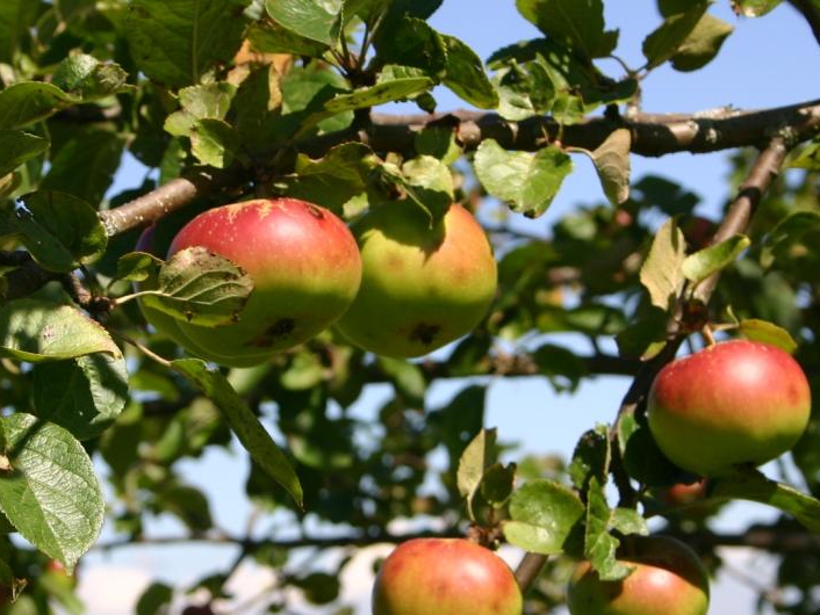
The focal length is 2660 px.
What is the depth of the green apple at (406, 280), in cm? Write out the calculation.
Endpoints: (358, 289), (497, 289)
Real size ≈ 5.6 cm
Size in pixels = 497 − 358 = 139 px
Depth = focal length × real size / size in pixels = 2660 × 5.6 / 139 = 107.2 cm
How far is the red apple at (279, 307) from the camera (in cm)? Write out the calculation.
Endpoints: (147, 302), (354, 300)
Real size ≈ 8.0 cm
Size in pixels = √((354 − 147)² + (302 − 300)²) = 207 px
Depth = focal length × real size / size in pixels = 2660 × 8.0 / 207 = 102.8 cm
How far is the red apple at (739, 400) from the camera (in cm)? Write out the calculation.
Endpoints: (646, 408), (811, 408)
Real size ≈ 6.9 cm
Size in pixels = 811 − 646 = 165 px
Depth = focal length × real size / size in pixels = 2660 × 6.9 / 165 = 111.2 cm
